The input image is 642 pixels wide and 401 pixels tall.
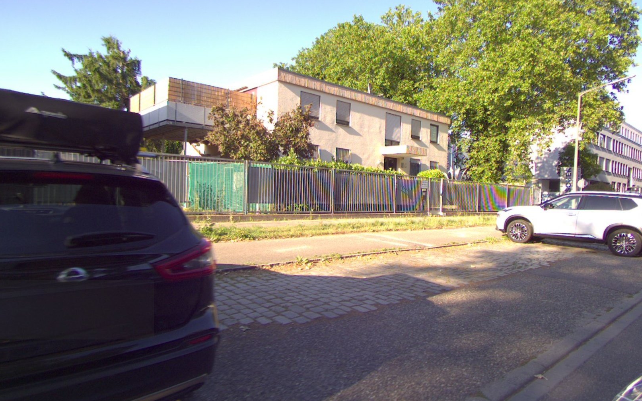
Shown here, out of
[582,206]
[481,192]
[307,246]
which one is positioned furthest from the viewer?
[481,192]

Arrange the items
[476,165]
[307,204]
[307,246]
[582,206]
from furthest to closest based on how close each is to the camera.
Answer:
[476,165] > [307,204] > [582,206] > [307,246]

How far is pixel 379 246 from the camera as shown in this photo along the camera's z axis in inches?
370

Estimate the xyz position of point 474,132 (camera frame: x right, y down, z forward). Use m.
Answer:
(12.58, -5.37, 32.69)

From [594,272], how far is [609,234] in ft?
13.0

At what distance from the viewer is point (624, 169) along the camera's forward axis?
6803 centimetres

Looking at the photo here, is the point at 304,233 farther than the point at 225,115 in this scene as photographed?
No

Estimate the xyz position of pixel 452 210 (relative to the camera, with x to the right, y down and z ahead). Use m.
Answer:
(7.65, 0.54, 23.16)

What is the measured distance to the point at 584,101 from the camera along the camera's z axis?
1036 inches

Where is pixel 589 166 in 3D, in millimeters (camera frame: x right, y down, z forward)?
(26605, -3213, 39732)

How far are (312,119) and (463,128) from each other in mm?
18158

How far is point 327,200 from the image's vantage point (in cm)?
1659

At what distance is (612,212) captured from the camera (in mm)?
11055

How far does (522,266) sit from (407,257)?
234cm

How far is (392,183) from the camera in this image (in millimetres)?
19252

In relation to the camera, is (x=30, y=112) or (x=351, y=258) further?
(x=351, y=258)

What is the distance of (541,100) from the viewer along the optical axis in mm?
27368

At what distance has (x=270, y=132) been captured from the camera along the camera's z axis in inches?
706

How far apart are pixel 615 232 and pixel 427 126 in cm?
1947

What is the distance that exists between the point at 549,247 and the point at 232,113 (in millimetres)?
12636

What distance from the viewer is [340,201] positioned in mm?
17086

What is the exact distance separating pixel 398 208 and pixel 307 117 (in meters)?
6.79

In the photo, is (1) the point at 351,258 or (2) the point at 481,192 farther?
(2) the point at 481,192
